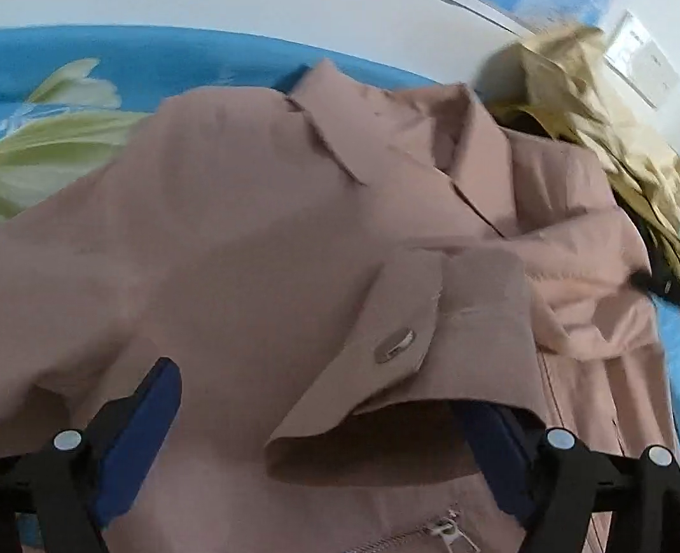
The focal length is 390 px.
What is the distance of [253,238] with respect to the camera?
190mm

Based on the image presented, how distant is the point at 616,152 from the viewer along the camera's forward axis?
1.130 feet

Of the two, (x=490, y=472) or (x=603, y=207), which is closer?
(x=490, y=472)

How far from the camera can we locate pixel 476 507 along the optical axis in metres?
0.168

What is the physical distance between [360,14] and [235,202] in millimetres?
236

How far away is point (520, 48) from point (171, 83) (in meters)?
0.376

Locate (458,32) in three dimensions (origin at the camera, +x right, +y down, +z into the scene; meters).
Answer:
(0.127, -0.247, 0.334)

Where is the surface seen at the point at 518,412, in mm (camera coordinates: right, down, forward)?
(44, 34, 86)

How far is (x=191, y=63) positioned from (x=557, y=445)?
34.9 cm

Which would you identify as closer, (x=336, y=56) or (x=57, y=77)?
(x=57, y=77)

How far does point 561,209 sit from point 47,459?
338 mm

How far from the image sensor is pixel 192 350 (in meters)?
0.151

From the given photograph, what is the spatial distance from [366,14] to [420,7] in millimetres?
54

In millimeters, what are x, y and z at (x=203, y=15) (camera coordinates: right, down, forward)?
(-112, -218, 261)

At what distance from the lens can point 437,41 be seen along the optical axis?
341mm

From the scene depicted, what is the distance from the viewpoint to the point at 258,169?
0.702 ft

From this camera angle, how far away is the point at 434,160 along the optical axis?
0.323 metres

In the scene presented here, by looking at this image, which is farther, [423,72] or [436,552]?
[423,72]

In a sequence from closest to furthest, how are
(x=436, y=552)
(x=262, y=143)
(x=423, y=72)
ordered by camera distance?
(x=436, y=552) → (x=262, y=143) → (x=423, y=72)

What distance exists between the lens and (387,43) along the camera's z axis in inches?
13.11

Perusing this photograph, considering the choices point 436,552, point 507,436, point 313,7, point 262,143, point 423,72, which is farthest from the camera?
point 423,72

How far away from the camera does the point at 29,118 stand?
0.660 ft

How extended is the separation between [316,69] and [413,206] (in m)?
0.135
